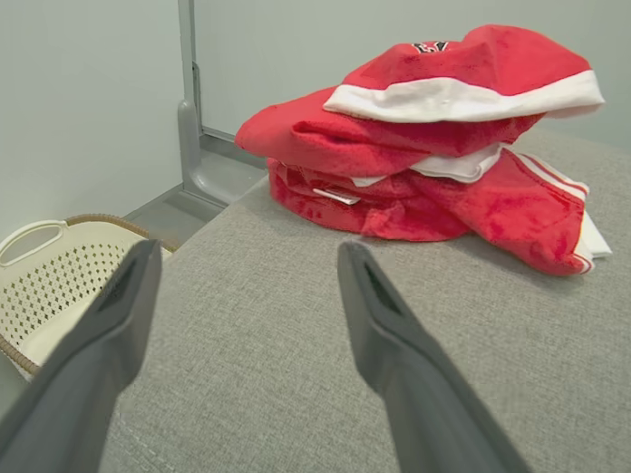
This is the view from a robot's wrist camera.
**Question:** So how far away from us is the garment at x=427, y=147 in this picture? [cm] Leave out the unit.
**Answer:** 29.7

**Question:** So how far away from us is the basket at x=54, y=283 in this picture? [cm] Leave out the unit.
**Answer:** 63.6

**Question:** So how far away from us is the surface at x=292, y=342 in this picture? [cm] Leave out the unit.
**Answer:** 24.0

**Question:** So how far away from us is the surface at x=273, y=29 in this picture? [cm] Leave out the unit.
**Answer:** 90.6

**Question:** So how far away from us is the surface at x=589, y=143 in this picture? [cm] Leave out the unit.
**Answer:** 47.0

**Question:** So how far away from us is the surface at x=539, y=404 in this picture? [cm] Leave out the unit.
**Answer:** 22.6

